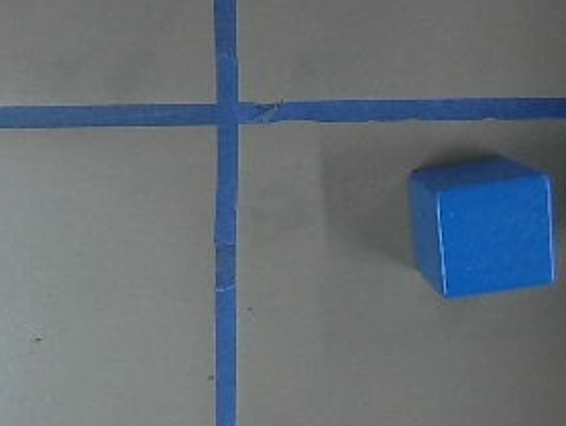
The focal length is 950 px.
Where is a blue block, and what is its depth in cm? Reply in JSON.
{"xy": [483, 215], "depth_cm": 40.2}
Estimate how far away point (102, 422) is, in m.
0.483
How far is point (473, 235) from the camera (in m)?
0.404
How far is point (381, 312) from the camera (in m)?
0.468
